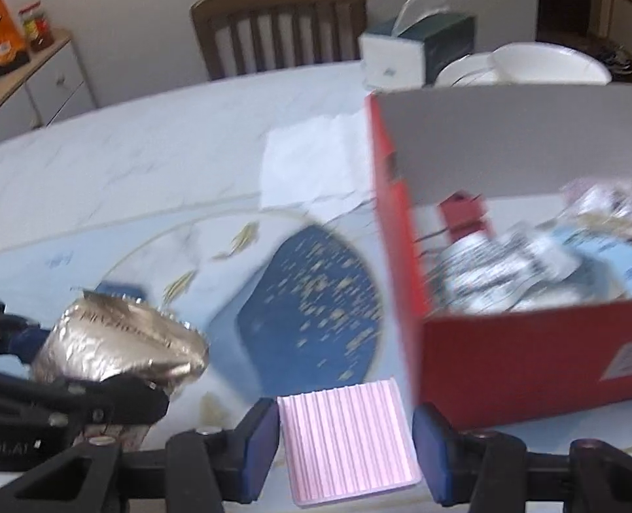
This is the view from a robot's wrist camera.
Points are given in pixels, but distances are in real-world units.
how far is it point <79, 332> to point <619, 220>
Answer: 0.331m
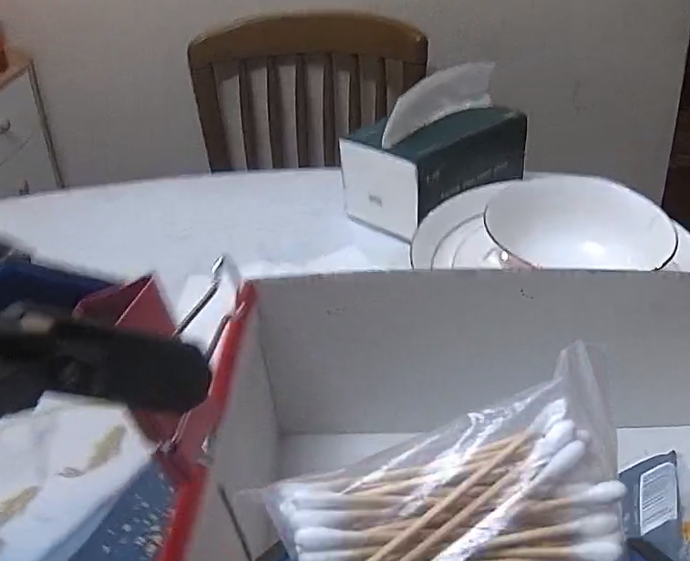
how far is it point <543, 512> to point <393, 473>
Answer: 0.031m
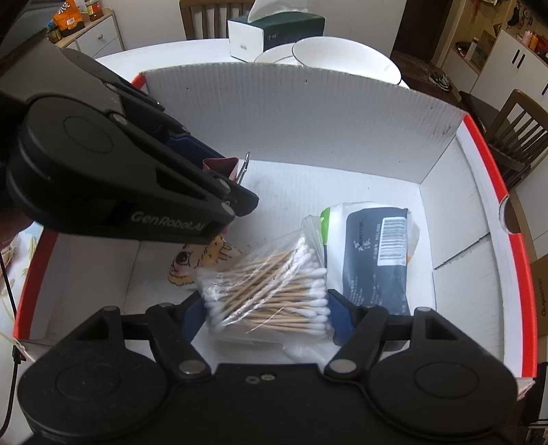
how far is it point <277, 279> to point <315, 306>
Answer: 0.024m
